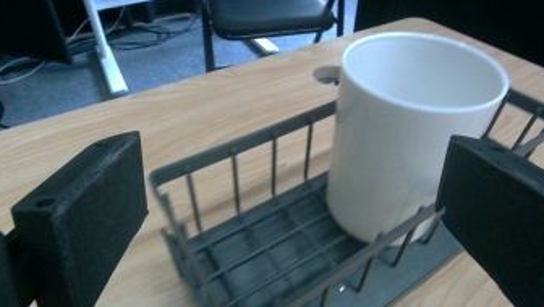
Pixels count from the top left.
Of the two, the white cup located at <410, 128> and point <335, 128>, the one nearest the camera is the white cup located at <410, 128>.
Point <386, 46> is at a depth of seven inches.
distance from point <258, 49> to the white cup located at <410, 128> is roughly sixty-eight inches
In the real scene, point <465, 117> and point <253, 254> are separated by five inches, point to point.
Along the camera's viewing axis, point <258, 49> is seventy-one inches out.
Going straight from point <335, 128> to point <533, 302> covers five inches.
